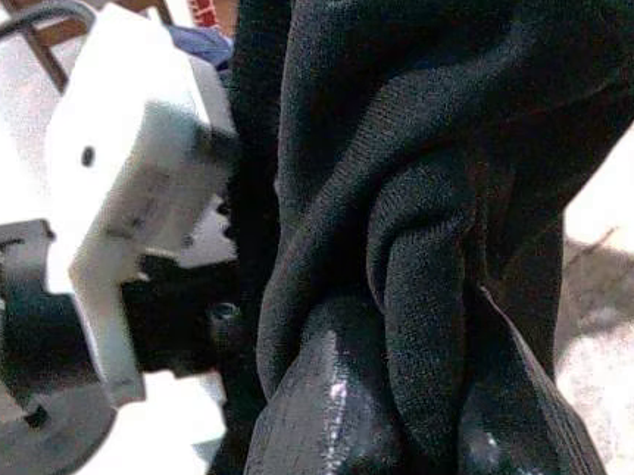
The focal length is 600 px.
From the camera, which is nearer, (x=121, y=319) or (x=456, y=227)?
(x=456, y=227)

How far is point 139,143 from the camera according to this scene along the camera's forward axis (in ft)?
0.396

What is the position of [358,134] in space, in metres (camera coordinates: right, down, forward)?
(0.005, -0.013, 0.077)

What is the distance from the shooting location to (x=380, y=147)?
73 millimetres

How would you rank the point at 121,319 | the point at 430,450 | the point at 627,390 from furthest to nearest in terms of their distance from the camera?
the point at 627,390 > the point at 121,319 > the point at 430,450

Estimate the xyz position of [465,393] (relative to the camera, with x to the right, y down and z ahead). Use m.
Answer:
(0.016, 0.017, 0.062)

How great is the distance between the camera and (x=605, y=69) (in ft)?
0.245

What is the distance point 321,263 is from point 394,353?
0.021 m

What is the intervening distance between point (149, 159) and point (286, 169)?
4.7 centimetres

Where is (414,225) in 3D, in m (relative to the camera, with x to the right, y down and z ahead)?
(0.011, -0.001, 0.067)

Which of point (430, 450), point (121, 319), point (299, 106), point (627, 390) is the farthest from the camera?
point (627, 390)

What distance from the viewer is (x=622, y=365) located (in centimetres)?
96.6

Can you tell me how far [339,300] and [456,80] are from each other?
0.031 meters

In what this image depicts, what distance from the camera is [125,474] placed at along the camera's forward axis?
1006 mm

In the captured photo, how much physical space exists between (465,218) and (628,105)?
0.040 metres

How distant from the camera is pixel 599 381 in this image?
3.126 feet

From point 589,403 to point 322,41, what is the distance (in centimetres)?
99.9

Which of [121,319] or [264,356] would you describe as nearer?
[264,356]

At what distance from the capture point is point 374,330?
0.233ft

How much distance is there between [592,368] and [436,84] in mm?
1040

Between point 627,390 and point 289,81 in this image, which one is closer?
point 289,81

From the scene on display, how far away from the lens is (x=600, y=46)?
2.85 inches

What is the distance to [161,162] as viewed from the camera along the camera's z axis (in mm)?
124
